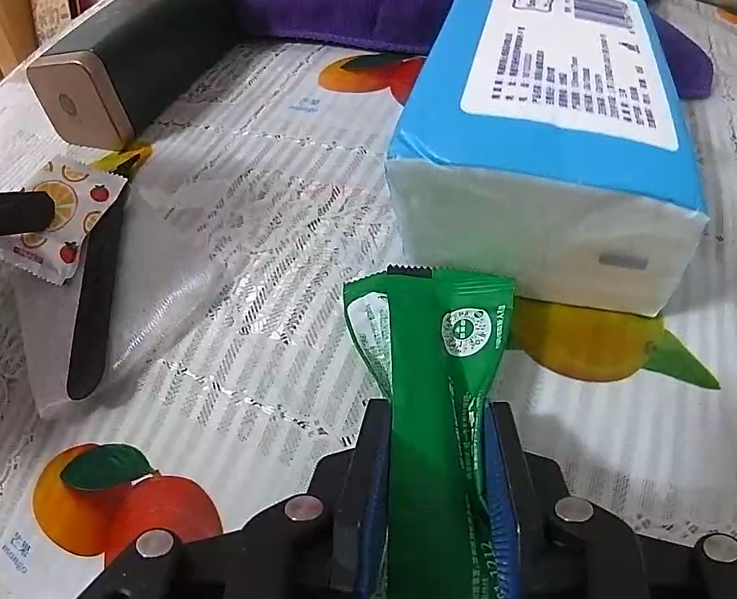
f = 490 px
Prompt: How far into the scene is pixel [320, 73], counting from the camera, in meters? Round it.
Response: 0.25

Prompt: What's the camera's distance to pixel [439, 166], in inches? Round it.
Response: 5

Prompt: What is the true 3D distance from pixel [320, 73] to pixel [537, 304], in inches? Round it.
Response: 7

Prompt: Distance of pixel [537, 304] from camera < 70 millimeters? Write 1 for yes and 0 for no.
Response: 0

